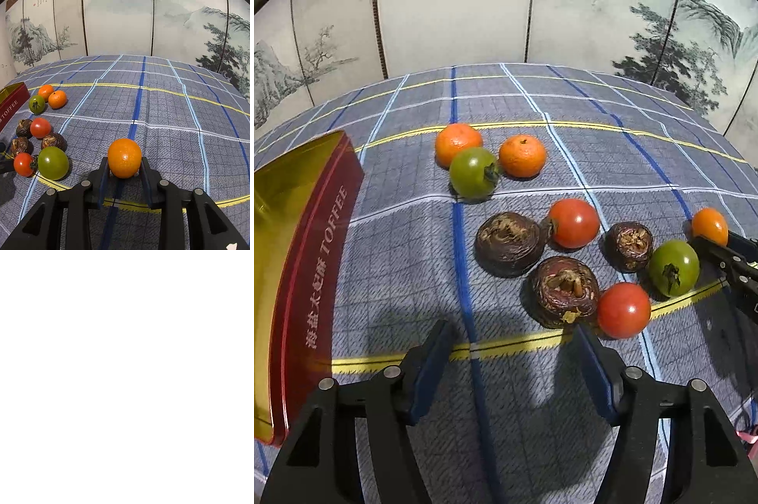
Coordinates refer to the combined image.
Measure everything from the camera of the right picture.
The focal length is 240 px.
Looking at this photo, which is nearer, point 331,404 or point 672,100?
point 331,404

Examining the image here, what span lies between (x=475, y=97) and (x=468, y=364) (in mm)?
325

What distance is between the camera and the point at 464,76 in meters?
0.349

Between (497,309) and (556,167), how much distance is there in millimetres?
136

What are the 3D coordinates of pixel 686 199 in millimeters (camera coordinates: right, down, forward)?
(187, -57, 191)

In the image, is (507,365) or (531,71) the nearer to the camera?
(507,365)

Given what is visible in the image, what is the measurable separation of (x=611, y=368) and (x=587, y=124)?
10.75 inches

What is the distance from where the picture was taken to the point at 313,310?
100 mm

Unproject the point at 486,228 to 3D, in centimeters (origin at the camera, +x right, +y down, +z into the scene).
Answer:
(-1.1, -1.4, 13.6)

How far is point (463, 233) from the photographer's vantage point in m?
0.156

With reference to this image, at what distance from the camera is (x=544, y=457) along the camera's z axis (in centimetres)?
8.6

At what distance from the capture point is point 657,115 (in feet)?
1.042

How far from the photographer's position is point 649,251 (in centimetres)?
13.3

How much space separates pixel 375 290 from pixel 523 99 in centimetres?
30.2

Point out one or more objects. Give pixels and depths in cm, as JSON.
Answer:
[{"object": "green tomato", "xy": [674, 266], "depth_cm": 11.5}, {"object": "dark brown fruit", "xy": [564, 291], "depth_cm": 11.3}, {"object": "red tomato", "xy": [624, 309], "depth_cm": 10.7}]

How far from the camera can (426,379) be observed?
0.072 meters

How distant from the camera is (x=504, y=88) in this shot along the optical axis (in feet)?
1.013
